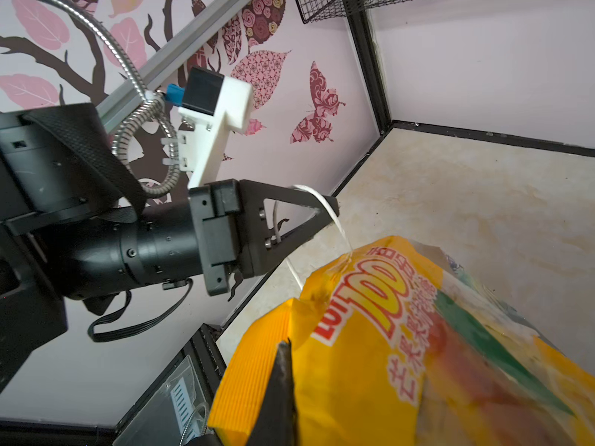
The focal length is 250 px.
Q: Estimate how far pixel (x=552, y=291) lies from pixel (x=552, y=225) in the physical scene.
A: 10.6 centimeters
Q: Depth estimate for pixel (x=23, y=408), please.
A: 46.5 centimeters
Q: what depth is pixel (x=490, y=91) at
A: 50.8 centimeters
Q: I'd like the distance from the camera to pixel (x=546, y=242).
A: 39.8 centimeters
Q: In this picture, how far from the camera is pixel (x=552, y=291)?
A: 36.5 centimeters
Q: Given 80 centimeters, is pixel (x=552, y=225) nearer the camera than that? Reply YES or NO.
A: YES
